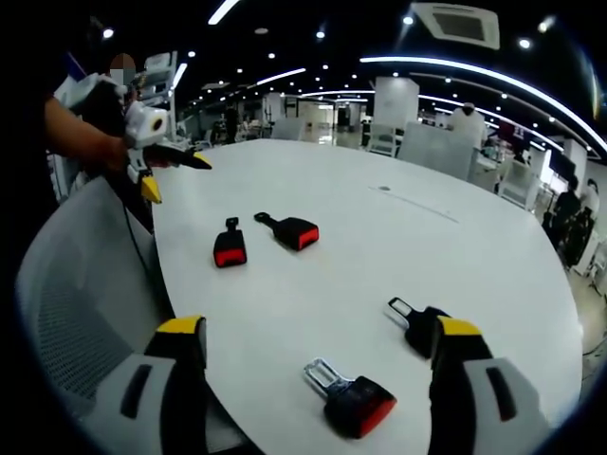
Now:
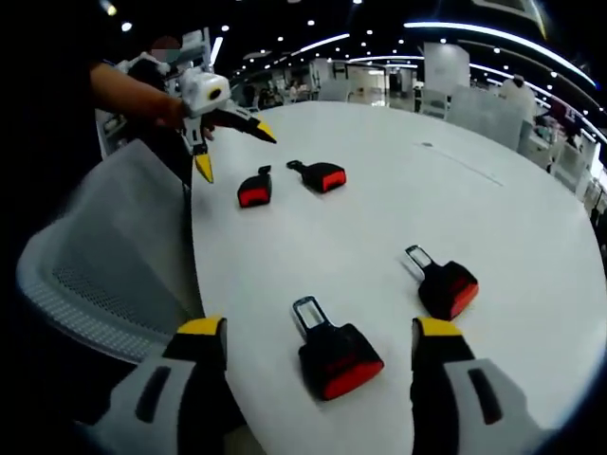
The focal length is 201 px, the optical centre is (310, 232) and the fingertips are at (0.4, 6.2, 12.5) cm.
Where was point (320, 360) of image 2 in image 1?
[349, 410]
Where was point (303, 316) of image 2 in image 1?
[317, 377]
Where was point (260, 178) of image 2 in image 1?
[233, 236]
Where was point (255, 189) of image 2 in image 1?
[231, 249]
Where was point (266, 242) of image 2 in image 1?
[254, 306]
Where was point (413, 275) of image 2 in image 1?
[398, 324]
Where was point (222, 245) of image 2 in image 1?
[208, 310]
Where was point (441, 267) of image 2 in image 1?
[421, 313]
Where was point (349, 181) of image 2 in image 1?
[320, 236]
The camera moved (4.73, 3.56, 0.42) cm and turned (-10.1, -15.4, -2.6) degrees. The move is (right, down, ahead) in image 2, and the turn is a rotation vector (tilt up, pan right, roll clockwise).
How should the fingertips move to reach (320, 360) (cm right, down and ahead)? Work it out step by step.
Match in image 1: (349, 410)
Lens distortion: too large to triangulate
Depth by eye ≈ 10.9 cm
Right of the camera ≈ 0.7 cm
Down from the camera ≈ 8.1 cm
Offset = (right, down, depth) - fingertips = (0.7, 8.1, 10.9) - (0.4, 6.2, 12.5) = (0.3, 1.9, -1.6) cm
Would closing now pinch that exact spot? no
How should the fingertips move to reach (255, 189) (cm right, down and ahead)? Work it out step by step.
Match in image 1: (231, 249)
Lens distortion: small
Without the rotation = (231, 249) rotated by (10.1, 15.4, 2.6) degrees = (289, 211)
Disparity in x = 289 - 255 = 34 px
Pixels from centre = 289 - 310 = -21 px
Depth = (focal length · move right - pixels from centre · move ahead) / disparity = (201 · 4.73 - (-21) · 0.42) / 34 = (950.73 - (-8.82)) / 34 = 959.55 / 34 = 28.2 cm
Right of the camera ≈ -8.0 cm
Down from the camera ≈ -6.4 cm
Offset = (right, down, depth) - fingertips = (-8.0, -6.4, 28.2) - (0.4, 6.2, 12.5) = (-8.4, -12.6, 15.7) cm
Would closing now pinch that exact spot? no
